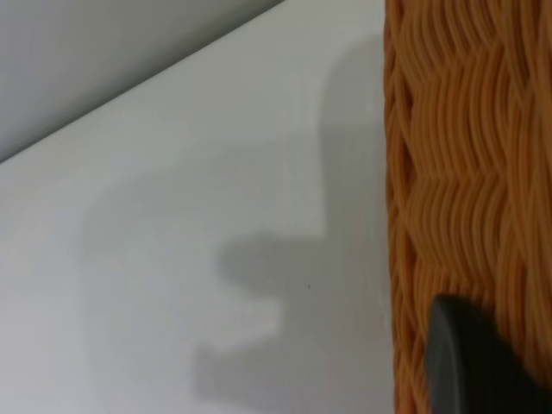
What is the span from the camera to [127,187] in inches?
12.59

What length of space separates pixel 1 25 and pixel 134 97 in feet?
0.28

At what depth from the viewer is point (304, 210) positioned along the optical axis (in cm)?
31.1

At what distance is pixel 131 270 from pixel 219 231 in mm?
56

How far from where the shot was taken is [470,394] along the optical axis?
8.6 cm

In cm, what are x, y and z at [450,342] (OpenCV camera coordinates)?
(3.3, 2.6, 10.5)

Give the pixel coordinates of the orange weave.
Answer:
(465,172)

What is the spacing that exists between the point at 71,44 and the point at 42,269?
13.0cm

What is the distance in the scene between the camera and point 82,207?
0.32 meters

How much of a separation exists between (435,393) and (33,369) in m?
0.26

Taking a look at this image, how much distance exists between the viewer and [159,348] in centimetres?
30.2

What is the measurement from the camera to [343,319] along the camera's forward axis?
299 millimetres

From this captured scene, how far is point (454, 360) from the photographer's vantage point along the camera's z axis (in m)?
0.10

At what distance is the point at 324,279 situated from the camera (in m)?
0.30

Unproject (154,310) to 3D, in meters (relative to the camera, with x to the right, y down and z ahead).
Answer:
(-0.073, 0.056, 0.306)
